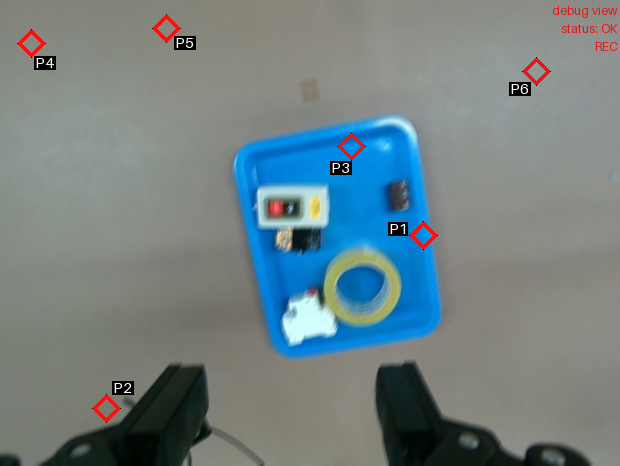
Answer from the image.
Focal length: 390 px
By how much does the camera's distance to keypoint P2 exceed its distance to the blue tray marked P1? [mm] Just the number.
100
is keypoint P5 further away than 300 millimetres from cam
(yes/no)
Yes
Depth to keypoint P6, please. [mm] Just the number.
547
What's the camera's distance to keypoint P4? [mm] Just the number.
568
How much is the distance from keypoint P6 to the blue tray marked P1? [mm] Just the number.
285
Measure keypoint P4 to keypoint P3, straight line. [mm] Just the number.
488
